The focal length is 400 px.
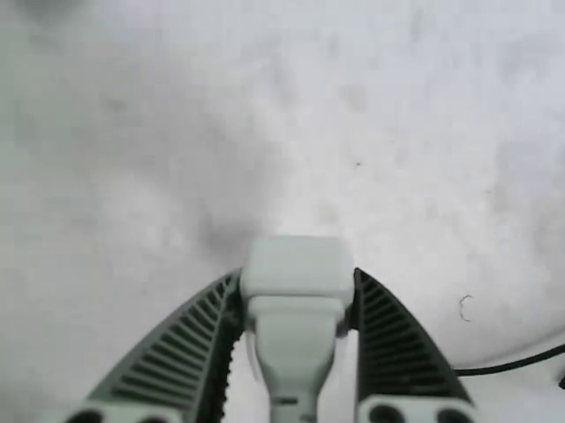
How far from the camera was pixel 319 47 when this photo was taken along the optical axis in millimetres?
131

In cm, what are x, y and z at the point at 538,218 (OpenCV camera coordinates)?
(10.5, 0.4, 16.0)

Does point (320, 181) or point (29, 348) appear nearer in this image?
point (320, 181)

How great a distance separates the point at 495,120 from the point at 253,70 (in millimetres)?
88

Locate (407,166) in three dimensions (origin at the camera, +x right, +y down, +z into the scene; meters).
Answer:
(0.051, -0.016, 0.156)

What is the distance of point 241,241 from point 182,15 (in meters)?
0.092

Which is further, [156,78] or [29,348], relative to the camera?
[29,348]

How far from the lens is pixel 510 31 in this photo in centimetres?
12.8

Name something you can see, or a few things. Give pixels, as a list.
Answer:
- white plug (295, 265)

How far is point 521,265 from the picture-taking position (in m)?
0.172

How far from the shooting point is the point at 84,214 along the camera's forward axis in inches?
6.75

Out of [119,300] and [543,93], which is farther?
[119,300]

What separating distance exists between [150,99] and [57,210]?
6.8cm

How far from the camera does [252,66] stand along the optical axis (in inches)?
5.34

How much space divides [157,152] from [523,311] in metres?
0.176

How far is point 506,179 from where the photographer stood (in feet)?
0.511

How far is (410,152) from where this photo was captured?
153 millimetres

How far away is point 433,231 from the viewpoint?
170 mm
